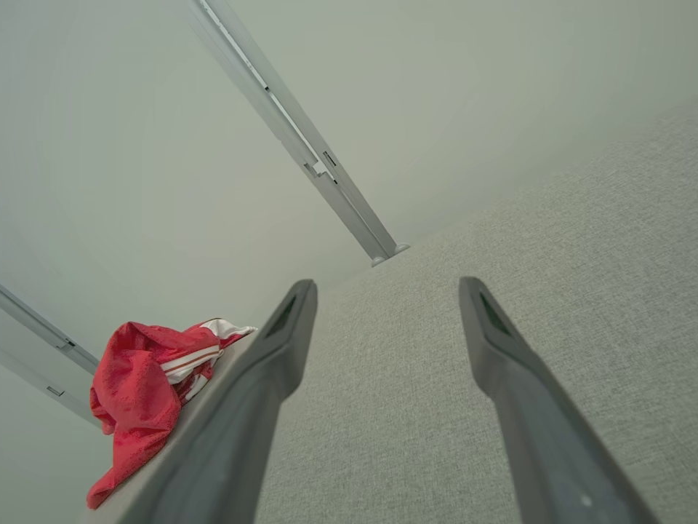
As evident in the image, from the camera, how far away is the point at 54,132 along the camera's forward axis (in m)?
0.80

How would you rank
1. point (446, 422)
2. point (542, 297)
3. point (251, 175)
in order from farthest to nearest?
point (251, 175) > point (542, 297) > point (446, 422)

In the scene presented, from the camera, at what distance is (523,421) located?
0.219 feet

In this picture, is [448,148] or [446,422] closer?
[446,422]

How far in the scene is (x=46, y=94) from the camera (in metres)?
0.75

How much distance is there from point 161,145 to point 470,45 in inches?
25.33

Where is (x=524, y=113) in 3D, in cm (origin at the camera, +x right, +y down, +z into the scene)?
(32.2, -27.3, 63.1)

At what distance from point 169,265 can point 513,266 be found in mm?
878

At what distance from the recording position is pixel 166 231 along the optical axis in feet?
2.93

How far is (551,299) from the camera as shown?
25.6cm

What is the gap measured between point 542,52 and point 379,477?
2.231 ft

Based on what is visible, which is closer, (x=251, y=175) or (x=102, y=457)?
(x=251, y=175)

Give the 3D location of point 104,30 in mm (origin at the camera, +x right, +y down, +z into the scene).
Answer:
(-458, -432, 676)

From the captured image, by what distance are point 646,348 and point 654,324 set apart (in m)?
0.02

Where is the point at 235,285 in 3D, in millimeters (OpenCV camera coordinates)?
(-293, 61, 950)

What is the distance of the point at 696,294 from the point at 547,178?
0.24 metres

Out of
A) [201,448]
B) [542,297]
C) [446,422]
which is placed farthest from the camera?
[542,297]

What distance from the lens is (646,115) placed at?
59.0 centimetres

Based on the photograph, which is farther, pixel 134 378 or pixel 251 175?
pixel 251 175

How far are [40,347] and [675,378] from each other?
1447mm

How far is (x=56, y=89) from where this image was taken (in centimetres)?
74.5

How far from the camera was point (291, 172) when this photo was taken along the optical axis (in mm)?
766

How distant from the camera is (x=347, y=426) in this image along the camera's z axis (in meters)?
0.29
